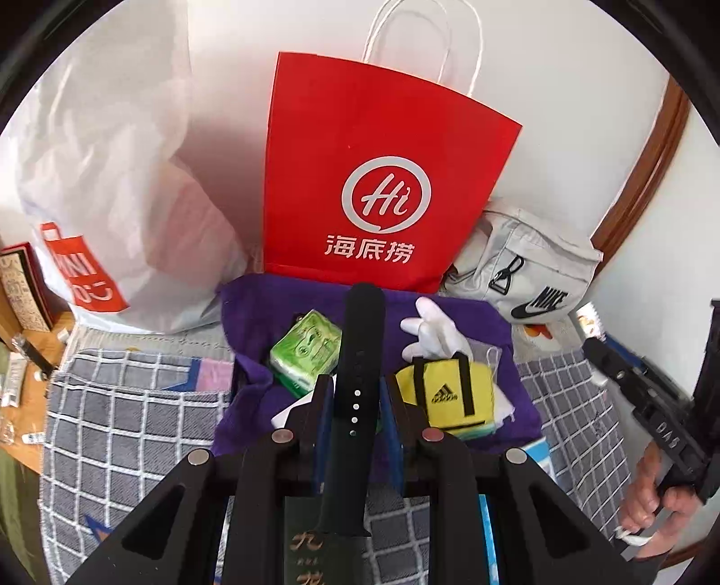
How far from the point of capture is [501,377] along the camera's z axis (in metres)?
0.322

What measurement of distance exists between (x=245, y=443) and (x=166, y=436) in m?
0.092

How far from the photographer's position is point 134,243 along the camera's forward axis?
0.140 m

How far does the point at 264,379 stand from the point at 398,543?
205 millimetres

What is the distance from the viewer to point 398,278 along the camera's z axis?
0.332 meters

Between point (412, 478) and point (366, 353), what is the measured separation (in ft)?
0.223

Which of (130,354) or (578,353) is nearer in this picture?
(130,354)

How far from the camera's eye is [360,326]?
5.27 inches

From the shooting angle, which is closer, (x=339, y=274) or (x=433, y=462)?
(x=433, y=462)

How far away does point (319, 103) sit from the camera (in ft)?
0.542

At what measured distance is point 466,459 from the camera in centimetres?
6.6

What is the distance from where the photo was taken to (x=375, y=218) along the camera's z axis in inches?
10.26

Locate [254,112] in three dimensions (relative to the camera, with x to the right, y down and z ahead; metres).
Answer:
(-0.116, -0.229, 0.240)

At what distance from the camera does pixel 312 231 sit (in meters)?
0.266

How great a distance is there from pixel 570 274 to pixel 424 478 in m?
0.470

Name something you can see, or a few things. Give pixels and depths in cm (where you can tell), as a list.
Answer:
- yellow mini bag (445, 391): 26.2 cm
- white plastic bag (112, 179)
- green tissue pack (306, 351): 25.9 cm
- red paper bag (383, 179): 22.6 cm
- purple cloth (252, 324): 26.8 cm
- white glove (431, 333): 28.2 cm

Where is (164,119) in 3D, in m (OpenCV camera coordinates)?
(-0.120, -0.121, 0.109)

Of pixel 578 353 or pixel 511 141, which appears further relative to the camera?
pixel 578 353
